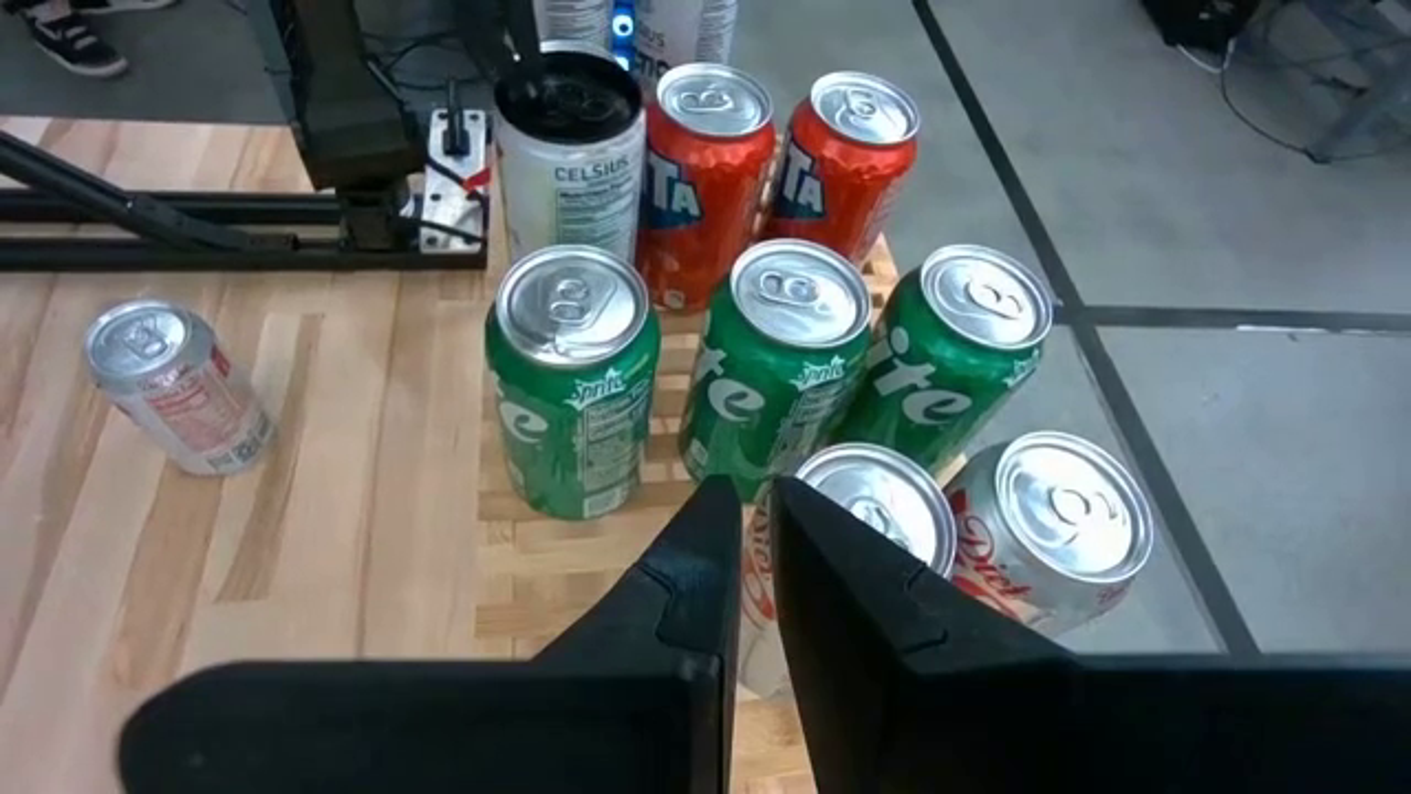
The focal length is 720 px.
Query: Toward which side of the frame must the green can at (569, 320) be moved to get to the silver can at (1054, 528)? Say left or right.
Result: Right.
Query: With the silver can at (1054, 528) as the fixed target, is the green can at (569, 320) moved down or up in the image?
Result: Down.
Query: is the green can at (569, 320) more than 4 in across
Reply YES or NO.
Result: NO.
